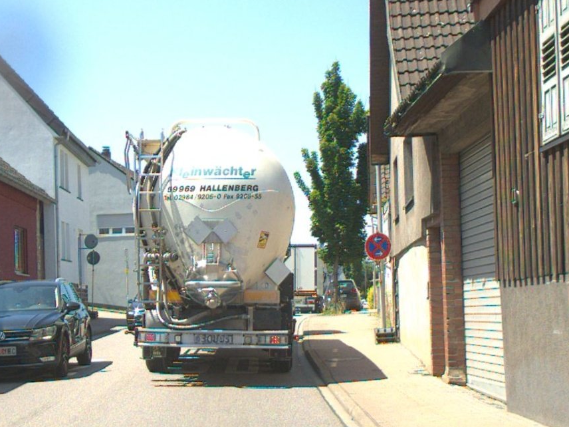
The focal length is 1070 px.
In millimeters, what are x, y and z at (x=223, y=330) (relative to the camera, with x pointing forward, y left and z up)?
(15547, 891, -1620)

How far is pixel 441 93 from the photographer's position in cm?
1286

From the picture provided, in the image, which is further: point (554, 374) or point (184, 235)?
point (184, 235)

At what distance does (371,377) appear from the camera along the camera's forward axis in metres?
16.7

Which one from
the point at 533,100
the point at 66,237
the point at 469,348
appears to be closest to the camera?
the point at 533,100

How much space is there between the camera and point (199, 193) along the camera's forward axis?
1564 cm

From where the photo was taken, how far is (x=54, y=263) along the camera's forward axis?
4092cm

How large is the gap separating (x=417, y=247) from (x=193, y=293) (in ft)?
14.5

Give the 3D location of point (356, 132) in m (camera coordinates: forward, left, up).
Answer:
(46.96, -3.07, 3.31)

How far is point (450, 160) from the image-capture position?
15.7 metres

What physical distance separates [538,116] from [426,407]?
3855mm

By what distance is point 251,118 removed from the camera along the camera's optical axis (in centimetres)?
1645

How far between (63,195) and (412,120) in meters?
30.3

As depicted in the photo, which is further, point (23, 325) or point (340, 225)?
point (340, 225)

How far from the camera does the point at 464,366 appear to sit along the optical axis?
15.5 metres

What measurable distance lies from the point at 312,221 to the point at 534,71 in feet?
117

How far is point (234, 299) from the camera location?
52.8ft

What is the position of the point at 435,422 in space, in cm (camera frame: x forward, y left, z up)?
(1091, -153, -202)

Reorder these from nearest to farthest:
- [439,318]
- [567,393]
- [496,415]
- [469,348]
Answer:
[567,393] → [496,415] → [469,348] → [439,318]

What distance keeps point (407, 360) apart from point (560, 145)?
30.7 feet

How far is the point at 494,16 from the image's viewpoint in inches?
458

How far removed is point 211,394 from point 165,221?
104 inches
